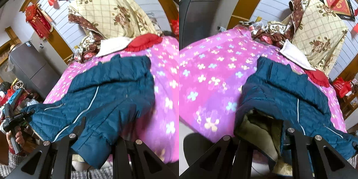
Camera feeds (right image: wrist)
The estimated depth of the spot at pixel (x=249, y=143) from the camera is 0.061 meters.
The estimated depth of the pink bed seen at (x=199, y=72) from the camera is 0.291 meters.
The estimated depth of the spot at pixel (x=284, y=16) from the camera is 0.921 meters.
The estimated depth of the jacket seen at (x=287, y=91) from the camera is 0.410 meters.
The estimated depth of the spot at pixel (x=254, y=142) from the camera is 0.060 meters.
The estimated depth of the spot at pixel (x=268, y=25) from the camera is 0.882 meters.
